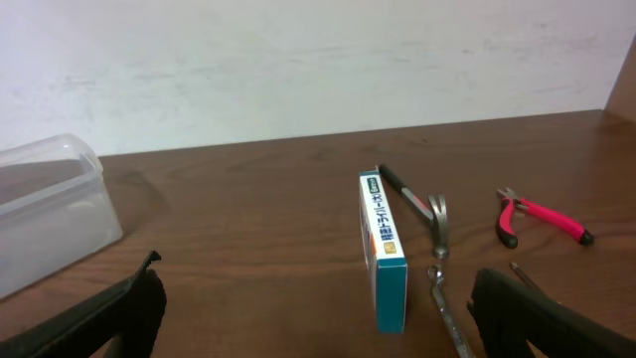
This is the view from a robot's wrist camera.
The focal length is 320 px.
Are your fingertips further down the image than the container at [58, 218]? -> yes
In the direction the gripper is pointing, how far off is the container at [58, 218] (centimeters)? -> 21.3
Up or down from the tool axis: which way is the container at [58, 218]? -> down
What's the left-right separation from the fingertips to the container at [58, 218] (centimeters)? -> left: 27.0
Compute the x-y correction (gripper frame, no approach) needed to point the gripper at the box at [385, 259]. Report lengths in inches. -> right: 1.9, then down: 2.9
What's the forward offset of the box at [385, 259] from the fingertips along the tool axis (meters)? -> 0.111
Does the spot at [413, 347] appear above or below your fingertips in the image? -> below
